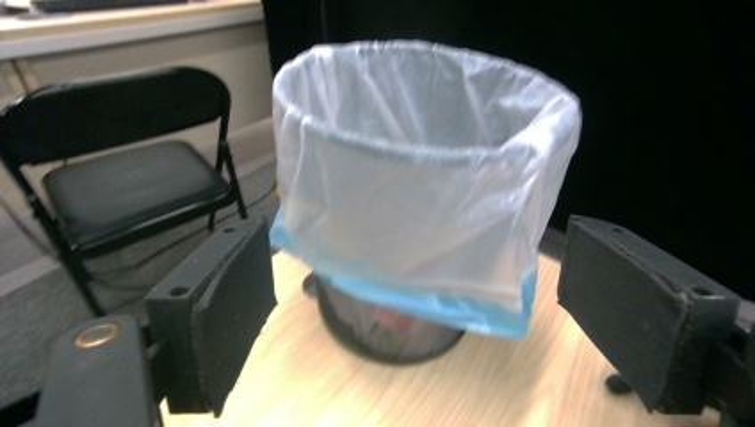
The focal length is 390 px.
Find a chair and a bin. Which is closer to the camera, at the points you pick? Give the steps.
Chair: at (114, 169), depth ≈ 106.3 cm
Bin: at (419, 187), depth ≈ 23.7 cm
Compare the depths: 23.7 < 106.3
Closer to the camera: bin
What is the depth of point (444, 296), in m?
0.289
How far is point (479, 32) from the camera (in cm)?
112.5
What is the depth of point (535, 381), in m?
0.405
